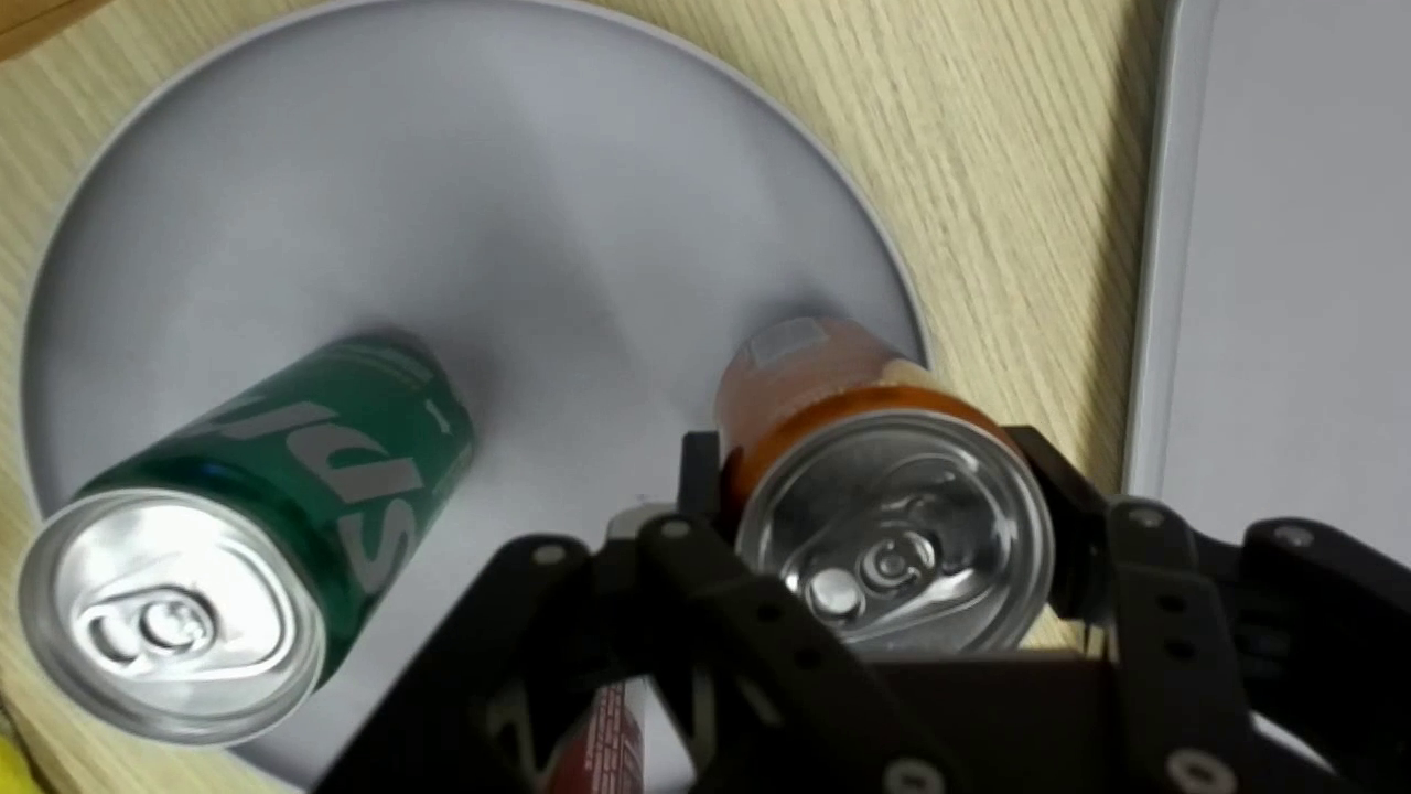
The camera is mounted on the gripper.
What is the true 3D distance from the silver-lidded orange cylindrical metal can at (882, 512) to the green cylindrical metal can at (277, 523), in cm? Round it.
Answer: Approx. 11cm.
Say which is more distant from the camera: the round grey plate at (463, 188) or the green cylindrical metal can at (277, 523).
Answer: The round grey plate.
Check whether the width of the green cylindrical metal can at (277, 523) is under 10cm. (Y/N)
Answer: Y.
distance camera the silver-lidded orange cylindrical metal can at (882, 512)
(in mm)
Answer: Approx. 143mm.
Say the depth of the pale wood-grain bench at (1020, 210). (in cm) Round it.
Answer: Approx. 25cm.
